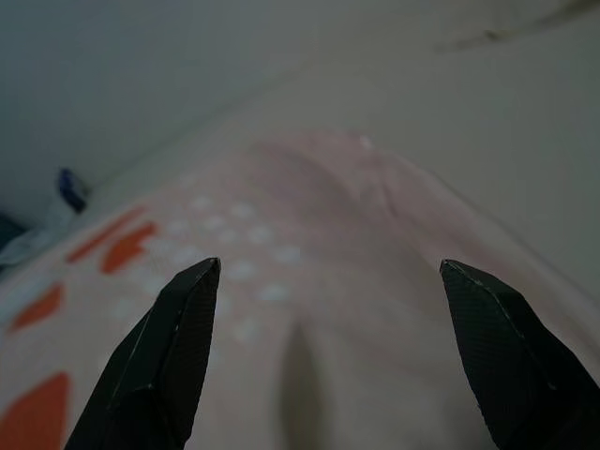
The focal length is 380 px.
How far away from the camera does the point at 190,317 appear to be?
83mm

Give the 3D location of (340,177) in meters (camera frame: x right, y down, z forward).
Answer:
(0.033, -0.034, 0.311)

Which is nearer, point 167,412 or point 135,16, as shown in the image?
point 167,412

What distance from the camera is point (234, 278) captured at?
0.652 feet

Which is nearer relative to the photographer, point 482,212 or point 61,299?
point 61,299

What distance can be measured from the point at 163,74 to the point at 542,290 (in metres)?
0.875

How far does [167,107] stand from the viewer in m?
0.907

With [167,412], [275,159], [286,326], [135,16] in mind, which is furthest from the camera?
[135,16]

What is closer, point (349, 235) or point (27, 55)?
point (349, 235)

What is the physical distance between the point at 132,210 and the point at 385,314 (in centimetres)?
23.5

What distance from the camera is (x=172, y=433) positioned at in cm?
7.0

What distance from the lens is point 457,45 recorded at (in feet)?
2.037

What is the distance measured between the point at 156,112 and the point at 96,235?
686mm

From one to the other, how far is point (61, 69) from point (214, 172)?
2.612 feet

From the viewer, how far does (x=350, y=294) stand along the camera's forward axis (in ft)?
0.595

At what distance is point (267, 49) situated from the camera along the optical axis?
2.787ft

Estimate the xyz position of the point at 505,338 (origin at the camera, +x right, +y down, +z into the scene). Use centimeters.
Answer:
(4.2, 2.4, 7.8)

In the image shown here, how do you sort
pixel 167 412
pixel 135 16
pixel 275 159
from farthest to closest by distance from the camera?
pixel 135 16 → pixel 275 159 → pixel 167 412

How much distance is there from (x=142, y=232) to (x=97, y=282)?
0.143 feet

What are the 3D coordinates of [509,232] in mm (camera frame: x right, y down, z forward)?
(160, 9, 292)

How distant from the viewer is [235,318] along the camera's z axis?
0.586ft

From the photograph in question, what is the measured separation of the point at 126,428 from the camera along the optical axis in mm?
63
